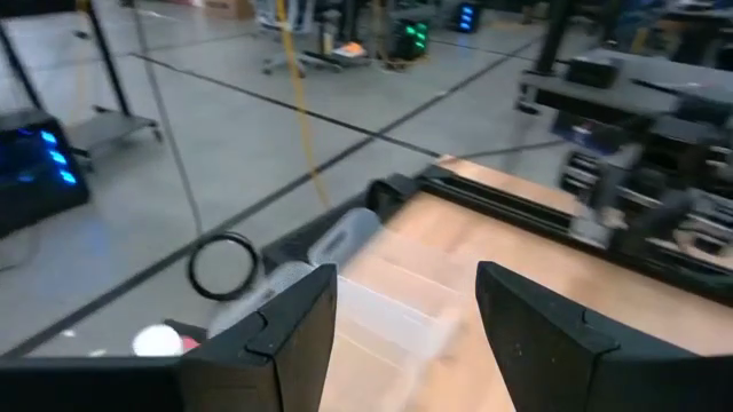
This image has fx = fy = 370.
1. If you stretched a string from the surface at (x=465, y=107) straight to the surface at (x=376, y=110), how long would it be?
0.92 meters
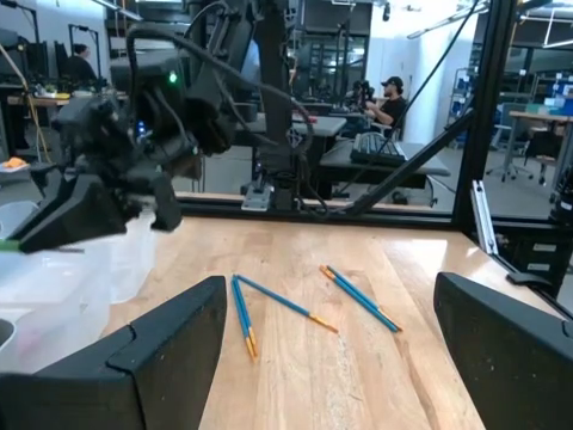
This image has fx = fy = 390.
2. If you stretched a string from the surface at (x=282, y=36) straight to the surface at (x=12, y=292), how long would it be?
0.50 meters
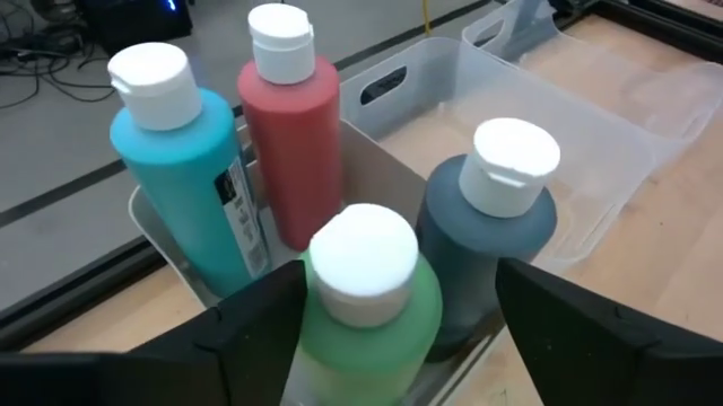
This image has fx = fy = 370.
3. If you stretched a string from the surface at (x=680, y=100) straight to the surface at (x=391, y=204), how long would it be?
0.39 meters
